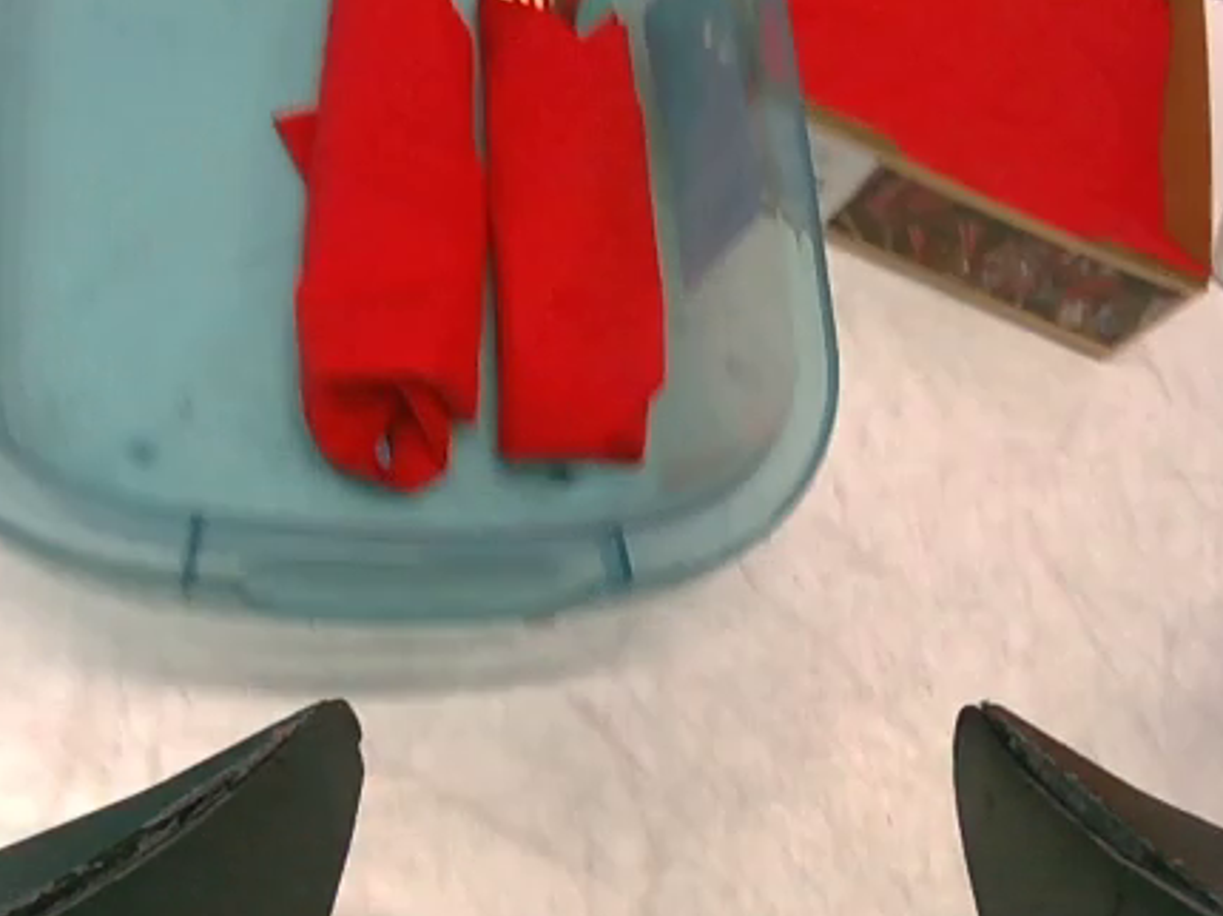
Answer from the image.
Verify: width of the napkin at x=578, y=285 > 31 mm? (yes/no)
yes

